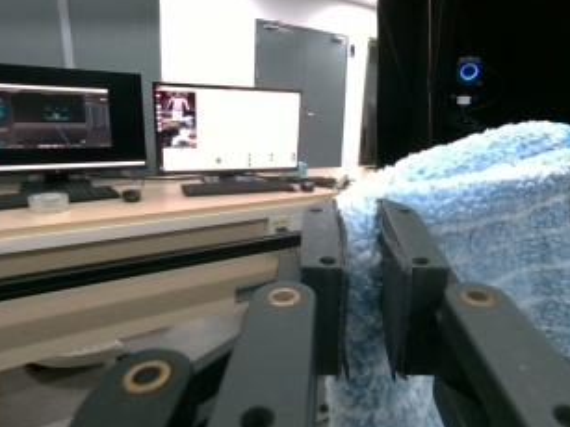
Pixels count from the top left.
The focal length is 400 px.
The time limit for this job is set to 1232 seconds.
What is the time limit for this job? The time limit is 1232 seconds.
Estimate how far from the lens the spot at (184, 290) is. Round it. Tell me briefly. The depth of the spot at (184, 290) is 1.4 meters.
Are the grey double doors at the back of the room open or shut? Shut
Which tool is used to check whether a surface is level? A spirit level
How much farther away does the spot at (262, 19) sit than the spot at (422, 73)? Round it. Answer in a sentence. The distance from the camera to the spot at (262, 19) minus the distance to the spot at (422, 73) comes out to 3.0 meters.
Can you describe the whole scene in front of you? Your dark gripper fingers are in the foreground, with a fluffy blue and white cloth beside and behind them. Behind that, a long desk holds two switched-on monitors, keyboards and mice. Farther back there are grey doors in a white wall, and a dark area on the right with a device showing a glowing blue ring.
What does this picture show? Dark gripper fingers are next to a fluffy light blue cloth, with a desk holding two computer monitors in the background.
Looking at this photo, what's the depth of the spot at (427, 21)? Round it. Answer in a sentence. The spot at (427, 21) lies at roughly 1.2 meters from the camera.
